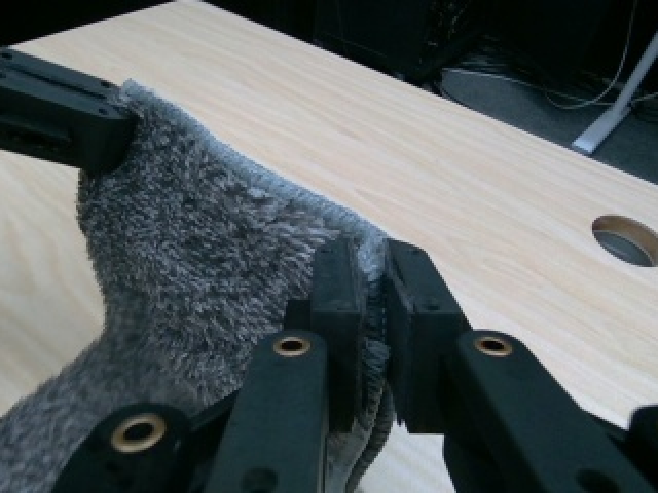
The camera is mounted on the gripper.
Range to the surface at [19, 430] (millimeters)?
174
Is it the surface at [502, 368] or the surface at [19, 101] that's farther from the camera?
surface at [19, 101]
I'd like the distance from the camera to the surface at [589, 399]. [millimeters]
223
What's the distance to the surface at [585, 422] from the camera position (millimeters)?
52
Depth reading at the surface at [79, 136] (millimeters)?
137
I'd like to know the distance between the surface at [79, 136] and the surface at [589, 399]. [millimeters]
251
Using depth, how far is the surface at [19, 101] from the surface at [19, 430] (millimeters)?
128
